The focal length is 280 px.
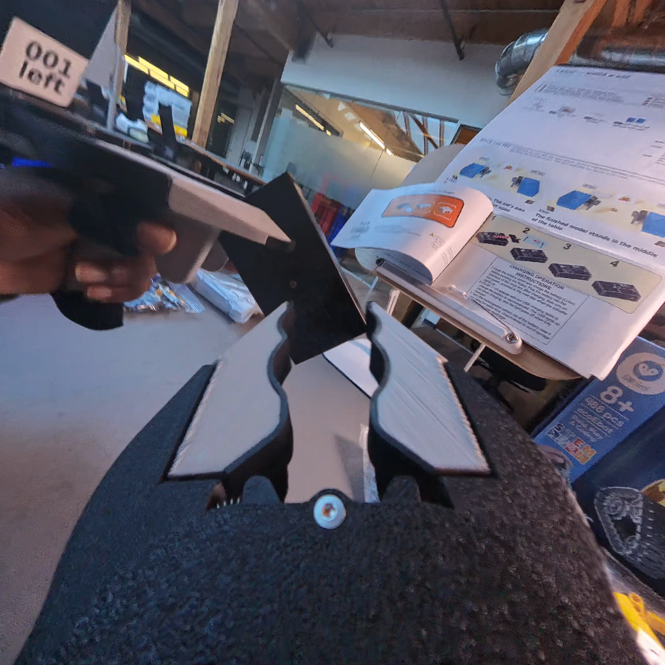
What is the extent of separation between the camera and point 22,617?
12.2 centimetres

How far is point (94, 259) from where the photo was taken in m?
0.166

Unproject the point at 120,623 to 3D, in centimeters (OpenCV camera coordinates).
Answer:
(-3.0, 4.1, 3.9)

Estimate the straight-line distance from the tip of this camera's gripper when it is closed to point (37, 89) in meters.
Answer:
0.201

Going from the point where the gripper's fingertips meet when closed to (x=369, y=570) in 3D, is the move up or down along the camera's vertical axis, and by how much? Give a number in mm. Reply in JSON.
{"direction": "down", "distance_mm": 52}

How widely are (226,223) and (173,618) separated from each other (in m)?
0.148

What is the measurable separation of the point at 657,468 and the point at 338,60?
6.180m

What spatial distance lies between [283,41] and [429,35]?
8.902ft

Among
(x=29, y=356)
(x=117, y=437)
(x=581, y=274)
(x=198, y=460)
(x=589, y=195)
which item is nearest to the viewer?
(x=198, y=460)

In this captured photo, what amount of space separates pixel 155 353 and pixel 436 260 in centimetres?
32.6

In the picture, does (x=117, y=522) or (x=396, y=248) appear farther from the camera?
(x=396, y=248)

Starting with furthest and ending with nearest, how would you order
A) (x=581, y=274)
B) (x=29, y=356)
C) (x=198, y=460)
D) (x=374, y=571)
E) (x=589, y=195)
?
1. (x=589, y=195)
2. (x=581, y=274)
3. (x=29, y=356)
4. (x=198, y=460)
5. (x=374, y=571)

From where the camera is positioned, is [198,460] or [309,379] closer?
[198,460]

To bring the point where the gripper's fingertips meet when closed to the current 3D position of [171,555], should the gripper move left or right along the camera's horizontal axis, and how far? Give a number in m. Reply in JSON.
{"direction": "left", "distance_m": 0.027}

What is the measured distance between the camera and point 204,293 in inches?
17.03

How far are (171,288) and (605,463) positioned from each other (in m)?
0.597

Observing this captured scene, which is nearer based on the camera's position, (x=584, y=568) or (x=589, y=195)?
(x=584, y=568)

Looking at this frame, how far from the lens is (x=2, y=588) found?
0.126 meters

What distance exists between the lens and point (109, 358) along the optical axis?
0.259 meters

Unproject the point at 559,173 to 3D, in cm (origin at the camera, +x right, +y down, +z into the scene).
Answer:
(28.5, -20.0, 35.0)

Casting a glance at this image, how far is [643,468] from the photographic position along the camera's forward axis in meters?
0.301

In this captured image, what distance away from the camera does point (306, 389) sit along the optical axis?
1.143ft

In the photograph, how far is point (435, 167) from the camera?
0.428m

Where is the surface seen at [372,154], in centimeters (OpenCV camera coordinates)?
(61.9, -278.2, 435.5)

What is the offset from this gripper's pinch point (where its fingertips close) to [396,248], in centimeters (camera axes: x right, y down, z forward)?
(7.3, -8.2, 16.7)

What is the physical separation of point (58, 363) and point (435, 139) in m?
5.195

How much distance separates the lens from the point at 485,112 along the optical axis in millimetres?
3304
